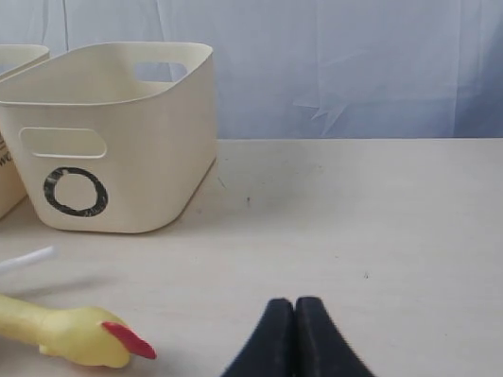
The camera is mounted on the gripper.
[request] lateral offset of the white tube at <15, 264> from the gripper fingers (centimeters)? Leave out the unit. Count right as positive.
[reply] -24
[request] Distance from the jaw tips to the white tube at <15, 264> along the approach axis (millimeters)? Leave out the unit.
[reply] 266
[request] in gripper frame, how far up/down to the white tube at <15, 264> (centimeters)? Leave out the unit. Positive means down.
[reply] 12
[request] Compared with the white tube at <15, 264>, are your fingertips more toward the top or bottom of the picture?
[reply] bottom
